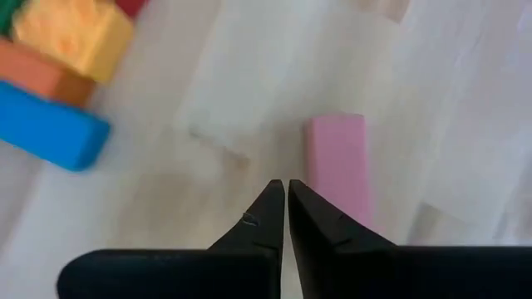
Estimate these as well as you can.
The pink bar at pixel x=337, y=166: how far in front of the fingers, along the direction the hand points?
1.6 cm
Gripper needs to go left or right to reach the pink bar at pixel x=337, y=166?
Right
